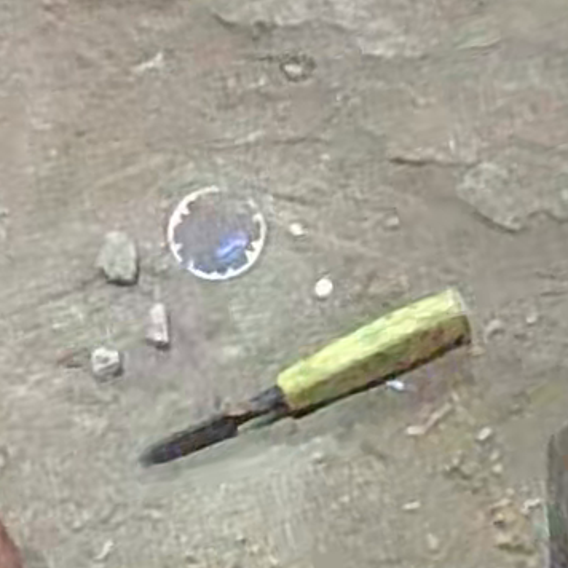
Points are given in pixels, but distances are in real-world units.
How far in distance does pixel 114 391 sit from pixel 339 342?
0.123 meters

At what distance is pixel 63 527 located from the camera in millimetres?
576

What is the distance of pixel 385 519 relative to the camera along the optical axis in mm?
589

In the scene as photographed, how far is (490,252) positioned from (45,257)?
0.245 m

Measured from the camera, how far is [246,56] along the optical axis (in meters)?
0.660

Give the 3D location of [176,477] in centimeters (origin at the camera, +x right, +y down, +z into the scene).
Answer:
(-5.6, 10.1, 59.1)

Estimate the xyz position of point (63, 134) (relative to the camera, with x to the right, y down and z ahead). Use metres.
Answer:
(-0.127, -0.086, 0.649)

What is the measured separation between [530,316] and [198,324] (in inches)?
7.05

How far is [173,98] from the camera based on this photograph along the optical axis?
655 mm

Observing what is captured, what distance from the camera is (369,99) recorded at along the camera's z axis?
652 mm

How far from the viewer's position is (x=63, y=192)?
63.8cm

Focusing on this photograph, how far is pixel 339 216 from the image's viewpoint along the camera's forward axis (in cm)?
63.9

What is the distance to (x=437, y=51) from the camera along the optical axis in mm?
660

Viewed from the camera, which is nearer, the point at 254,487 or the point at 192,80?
the point at 254,487

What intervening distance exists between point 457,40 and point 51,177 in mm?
245

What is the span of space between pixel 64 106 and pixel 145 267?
0.359 feet

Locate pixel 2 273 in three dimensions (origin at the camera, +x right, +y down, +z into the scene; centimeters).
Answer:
(-15.6, -0.6, 62.1)

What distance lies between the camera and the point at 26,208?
0.635m

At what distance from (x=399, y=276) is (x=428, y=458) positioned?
3.94 inches
